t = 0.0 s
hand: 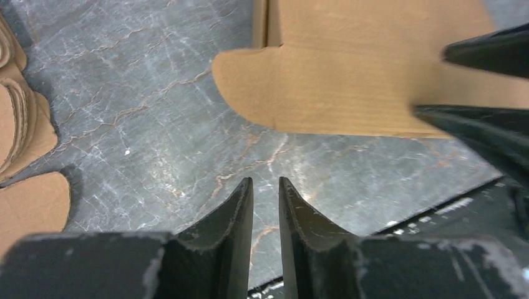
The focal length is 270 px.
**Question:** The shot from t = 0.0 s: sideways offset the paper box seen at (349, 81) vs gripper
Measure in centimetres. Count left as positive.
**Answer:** -5.1

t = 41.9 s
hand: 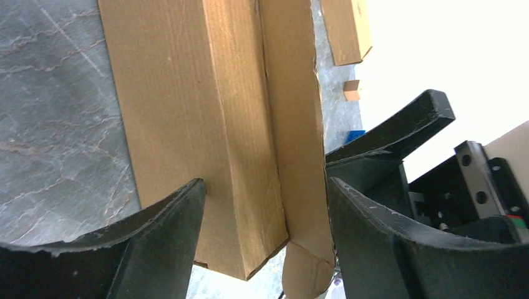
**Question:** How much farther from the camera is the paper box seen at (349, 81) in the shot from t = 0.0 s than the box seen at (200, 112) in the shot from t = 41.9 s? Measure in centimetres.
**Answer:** 2.2

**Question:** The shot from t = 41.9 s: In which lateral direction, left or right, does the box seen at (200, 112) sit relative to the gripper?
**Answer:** left

